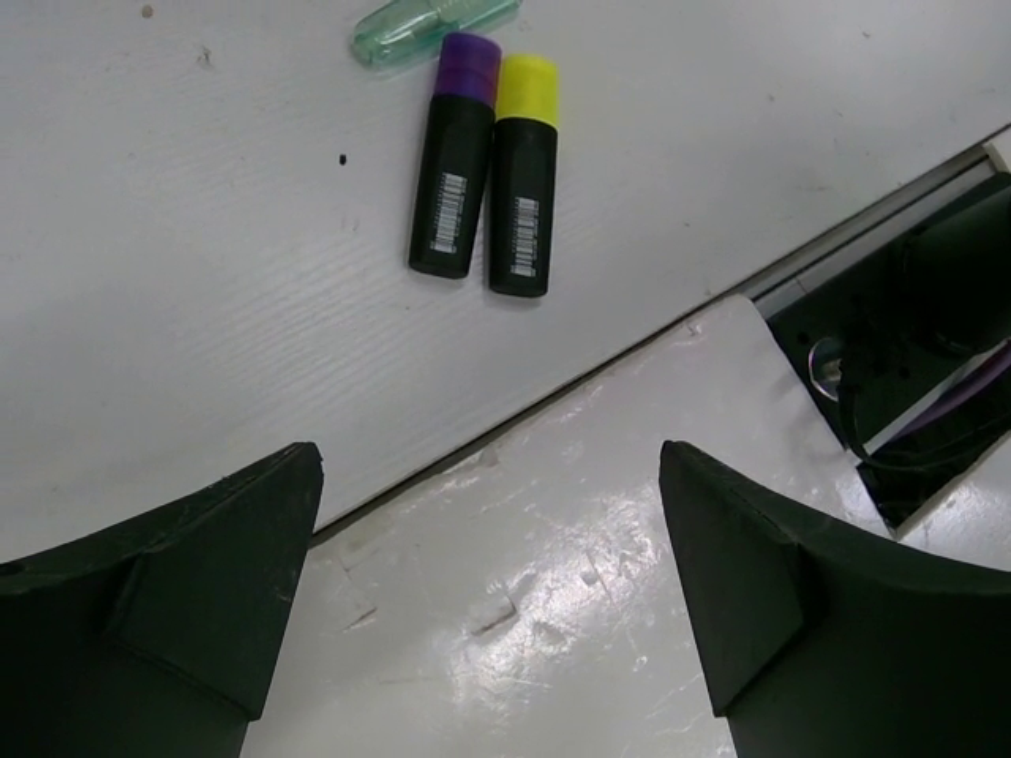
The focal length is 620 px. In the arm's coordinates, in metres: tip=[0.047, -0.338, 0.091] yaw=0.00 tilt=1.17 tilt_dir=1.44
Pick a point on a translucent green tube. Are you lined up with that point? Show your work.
Translucent green tube: at (405, 30)
Spot straight below the gripper: (431, 489)
Error right in the image ≈ -0.018 m
Error up in the image ≈ 0.187 m
Image right, in the arm's axes = (cos(yaw), sin(yaw)) = (cos(0.00), sin(0.00)) = (1.000, 0.000)
Image up, in the arm's axes = (-sin(yaw), cos(yaw)) = (0.000, 1.000)
Move = error right × image right + error up × image up = -0.018 × (1.000, 0.000) + 0.187 × (0.000, 1.000) = (-0.018, 0.187) m
Target = tip + move = (0.047, -0.338) + (-0.018, 0.187) = (0.029, -0.151) m
Length of the move = √((-0.018)² + 0.187²) = 0.188 m
Lined up (within 0.02 m)? 0.188 ≥ 0.02, so no
